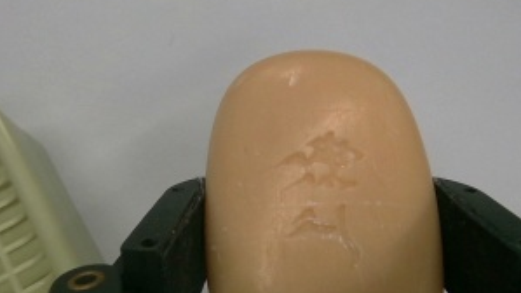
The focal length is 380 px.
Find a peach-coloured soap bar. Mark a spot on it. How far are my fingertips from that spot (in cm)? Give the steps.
Where the fingertips would meet: at (311, 208), depth ~ 11.4 cm
Peach-coloured soap bar: at (326, 260), depth ~ 7.4 cm
Ahead = object depth - fingertip depth = 7.4 - 11.4 = -4.0 cm
Right of the fingertips ~ 0.0 cm
Down from the fingertips ~ 0.8 cm
Straight-line distance = sqrt(ahead**2 + right**2 + down**2) = sqrt((-4.0)**2 + 0.0**2 + 0.8**2) = 4.1 cm
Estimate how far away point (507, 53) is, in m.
0.218
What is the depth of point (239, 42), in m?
0.212
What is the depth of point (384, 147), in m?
0.082
